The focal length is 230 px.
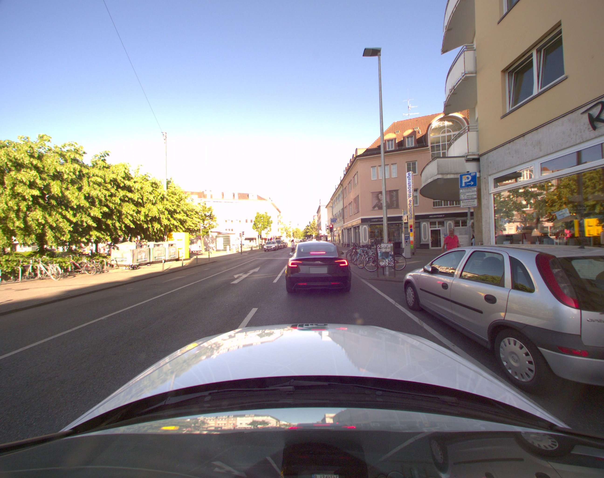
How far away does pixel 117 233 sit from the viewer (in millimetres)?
14603

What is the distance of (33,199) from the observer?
9691 millimetres

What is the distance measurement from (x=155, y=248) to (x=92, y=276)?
4.93m

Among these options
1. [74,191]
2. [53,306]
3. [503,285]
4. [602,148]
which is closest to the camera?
[503,285]

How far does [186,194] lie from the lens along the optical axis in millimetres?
21223

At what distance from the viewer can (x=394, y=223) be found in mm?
26318

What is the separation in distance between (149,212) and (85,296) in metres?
10.8

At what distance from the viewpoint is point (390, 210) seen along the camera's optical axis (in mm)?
26168

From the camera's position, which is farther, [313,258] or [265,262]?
[265,262]

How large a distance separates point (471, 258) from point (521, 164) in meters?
6.34

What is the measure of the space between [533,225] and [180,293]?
1129 centimetres

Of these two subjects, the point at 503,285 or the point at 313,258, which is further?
the point at 313,258

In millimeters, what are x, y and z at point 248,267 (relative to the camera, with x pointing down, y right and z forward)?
(1698, -3313, 12886)

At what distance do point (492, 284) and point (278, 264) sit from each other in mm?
12213

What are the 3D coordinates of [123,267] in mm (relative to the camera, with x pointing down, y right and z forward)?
(1851, -11614, 14395)

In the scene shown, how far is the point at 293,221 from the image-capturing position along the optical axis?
64592 millimetres

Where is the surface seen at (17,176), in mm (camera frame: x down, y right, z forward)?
(-2549, -12223, 9562)

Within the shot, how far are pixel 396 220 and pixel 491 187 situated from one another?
18.1 m

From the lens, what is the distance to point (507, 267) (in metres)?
2.52

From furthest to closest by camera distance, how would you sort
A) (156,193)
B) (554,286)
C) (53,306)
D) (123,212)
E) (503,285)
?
1. (156,193)
2. (123,212)
3. (53,306)
4. (503,285)
5. (554,286)

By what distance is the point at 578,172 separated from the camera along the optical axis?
18.2ft

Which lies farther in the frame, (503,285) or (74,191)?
(74,191)

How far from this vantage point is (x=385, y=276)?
8496mm
